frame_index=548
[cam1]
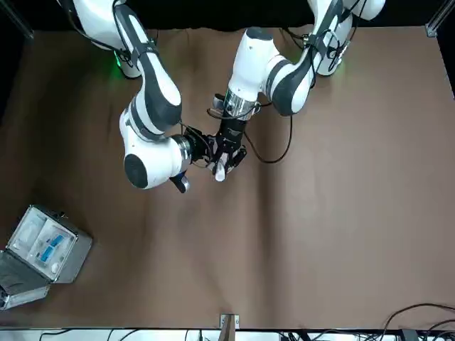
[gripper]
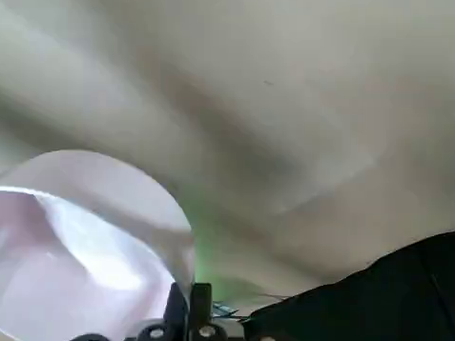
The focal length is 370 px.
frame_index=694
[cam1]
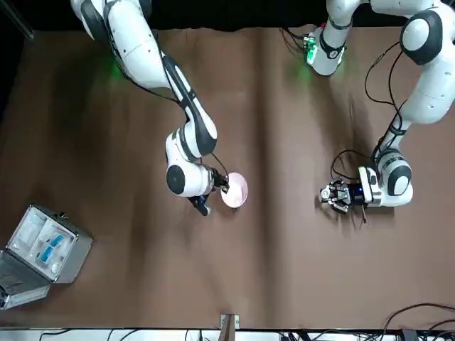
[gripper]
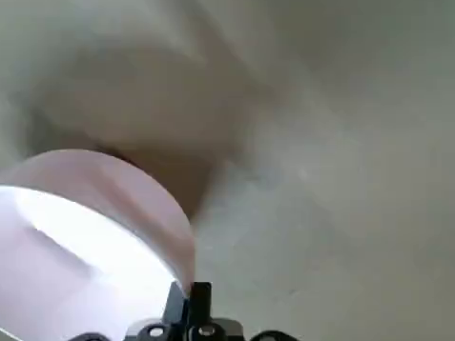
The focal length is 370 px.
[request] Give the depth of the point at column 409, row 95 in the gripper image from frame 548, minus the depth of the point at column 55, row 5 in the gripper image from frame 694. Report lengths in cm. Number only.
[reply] 29.1
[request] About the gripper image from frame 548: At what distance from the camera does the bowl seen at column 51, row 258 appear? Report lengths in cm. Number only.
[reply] 20.3
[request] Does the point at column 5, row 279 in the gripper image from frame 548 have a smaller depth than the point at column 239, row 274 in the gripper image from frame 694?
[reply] Yep
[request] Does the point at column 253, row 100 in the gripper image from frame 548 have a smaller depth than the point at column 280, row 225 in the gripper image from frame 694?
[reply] Nope
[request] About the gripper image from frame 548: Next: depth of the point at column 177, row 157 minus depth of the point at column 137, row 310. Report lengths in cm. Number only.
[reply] 27.9
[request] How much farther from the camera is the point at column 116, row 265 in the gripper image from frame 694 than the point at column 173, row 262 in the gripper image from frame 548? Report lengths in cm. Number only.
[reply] 6.8
